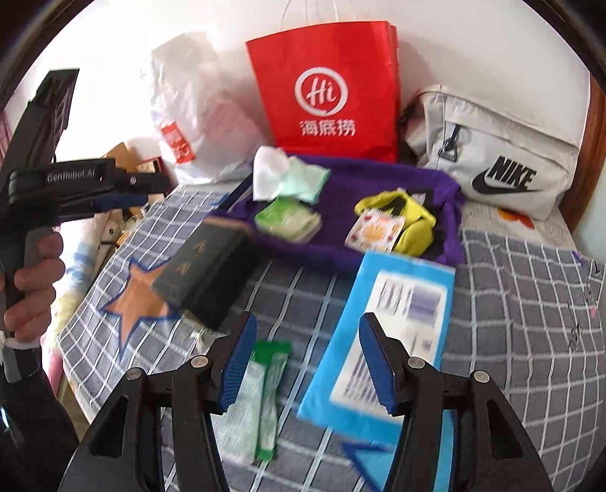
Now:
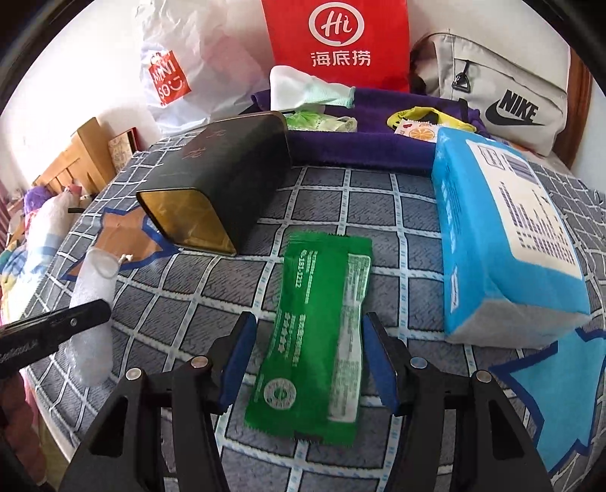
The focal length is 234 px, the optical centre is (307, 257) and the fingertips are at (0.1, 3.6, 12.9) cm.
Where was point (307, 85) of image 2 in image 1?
[283, 175]
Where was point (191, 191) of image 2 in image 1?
[179, 305]
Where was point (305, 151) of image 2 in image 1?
[270, 252]
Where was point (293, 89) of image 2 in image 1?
[271, 179]
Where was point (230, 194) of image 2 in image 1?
[207, 299]
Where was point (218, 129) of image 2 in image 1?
[201, 240]
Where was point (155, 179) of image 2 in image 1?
[158, 282]
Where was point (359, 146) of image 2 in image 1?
[306, 256]
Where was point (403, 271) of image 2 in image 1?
[304, 366]
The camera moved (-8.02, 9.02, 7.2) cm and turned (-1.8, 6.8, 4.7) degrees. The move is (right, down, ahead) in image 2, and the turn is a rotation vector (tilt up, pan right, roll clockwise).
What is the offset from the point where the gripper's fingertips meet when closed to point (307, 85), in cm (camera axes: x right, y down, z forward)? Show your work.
In image 1: (283, 175)
Lens distortion: too large to triangulate
Depth by eye ≈ 22.9 cm
Right of the camera ≈ 0.0 cm
Down from the camera ≈ -21.0 cm
Offset = (right, down, depth) - fingertips = (0.0, -21.0, 22.9) - (0.1, 3.6, 12.9) = (-0.1, -24.6, 10.0) cm
Between the fingers? no
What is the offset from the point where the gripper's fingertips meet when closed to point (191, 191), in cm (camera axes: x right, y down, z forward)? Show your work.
In image 1: (179, 305)
Lens distortion: too large to triangulate
Depth by eye ≈ 11.5 cm
Right of the camera ≈ -6.5 cm
Down from the camera ≈ -3.7 cm
Offset = (right, down, depth) - fingertips = (-6.5, -3.7, 11.5) - (0.1, 3.6, 12.9) = (-6.6, -7.3, -1.4) cm
Between the fingers? no
